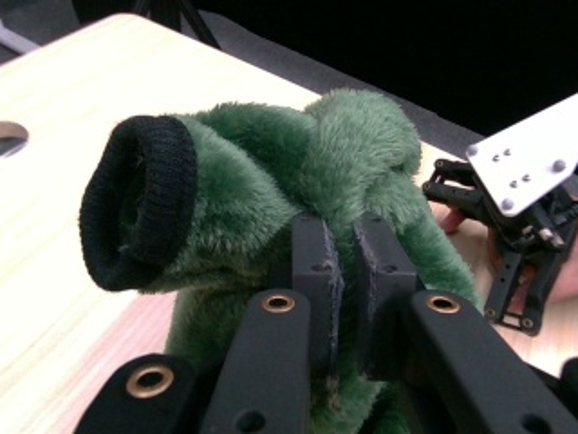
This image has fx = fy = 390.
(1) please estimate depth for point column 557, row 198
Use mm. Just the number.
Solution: 235
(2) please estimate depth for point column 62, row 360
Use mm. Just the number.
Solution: 242
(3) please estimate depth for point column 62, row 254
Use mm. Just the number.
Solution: 286
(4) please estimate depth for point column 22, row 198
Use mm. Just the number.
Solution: 310
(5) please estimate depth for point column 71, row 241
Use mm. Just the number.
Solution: 293
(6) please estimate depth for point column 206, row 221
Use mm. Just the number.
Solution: 96
